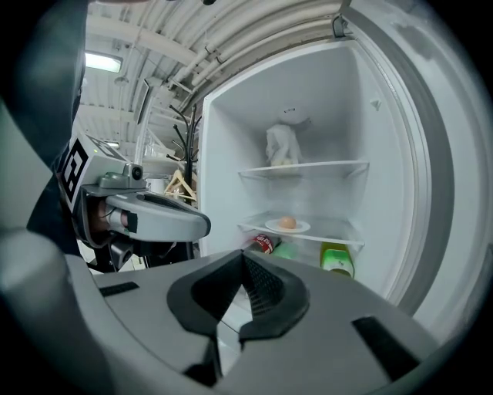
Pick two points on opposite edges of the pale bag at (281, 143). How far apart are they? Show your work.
Physical size ~ 12.8 cm
Endpoints: (266, 145), (298, 142)
Size in the image = sqrt((298 - 266)**2 + (145 - 142)**2) = 32 px
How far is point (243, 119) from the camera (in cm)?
41.6
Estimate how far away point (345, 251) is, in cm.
28.9
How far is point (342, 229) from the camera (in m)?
0.433
